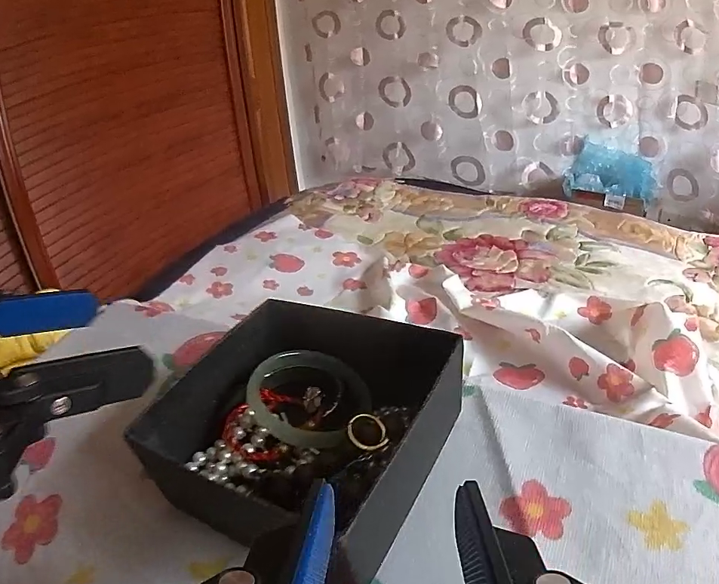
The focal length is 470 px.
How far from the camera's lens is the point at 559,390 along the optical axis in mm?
604

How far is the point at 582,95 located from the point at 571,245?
98.5cm

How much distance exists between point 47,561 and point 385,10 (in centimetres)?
214.3

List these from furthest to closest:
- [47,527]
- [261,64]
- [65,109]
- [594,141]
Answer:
1. [261,64]
2. [594,141]
3. [65,109]
4. [47,527]

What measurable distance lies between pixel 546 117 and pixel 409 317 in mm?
1373

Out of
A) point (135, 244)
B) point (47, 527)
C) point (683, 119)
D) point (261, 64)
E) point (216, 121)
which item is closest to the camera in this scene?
point (47, 527)

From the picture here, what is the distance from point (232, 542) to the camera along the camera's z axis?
0.653ft

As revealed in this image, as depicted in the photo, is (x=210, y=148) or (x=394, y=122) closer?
(x=210, y=148)

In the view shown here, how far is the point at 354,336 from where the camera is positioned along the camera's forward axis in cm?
26.3

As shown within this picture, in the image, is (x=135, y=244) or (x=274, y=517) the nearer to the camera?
(x=274, y=517)

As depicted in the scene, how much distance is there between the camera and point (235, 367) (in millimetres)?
267

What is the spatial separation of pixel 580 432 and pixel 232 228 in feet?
3.644

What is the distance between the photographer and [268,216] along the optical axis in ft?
4.068

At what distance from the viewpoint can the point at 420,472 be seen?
204 millimetres

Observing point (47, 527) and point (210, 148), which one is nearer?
point (47, 527)

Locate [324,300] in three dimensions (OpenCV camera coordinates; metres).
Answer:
(-0.070, 0.016, 0.915)

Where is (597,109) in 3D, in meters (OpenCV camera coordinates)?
(0.933, -0.794, 1.623)

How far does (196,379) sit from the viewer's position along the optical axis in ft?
0.785

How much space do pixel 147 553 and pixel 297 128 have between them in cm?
230.3

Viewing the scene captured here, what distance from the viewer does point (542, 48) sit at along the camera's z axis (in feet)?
5.230

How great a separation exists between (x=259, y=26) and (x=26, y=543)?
221.3cm

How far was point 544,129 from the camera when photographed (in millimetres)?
1764

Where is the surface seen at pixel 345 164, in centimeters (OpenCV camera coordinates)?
(-7.3, -63.7, 226.2)
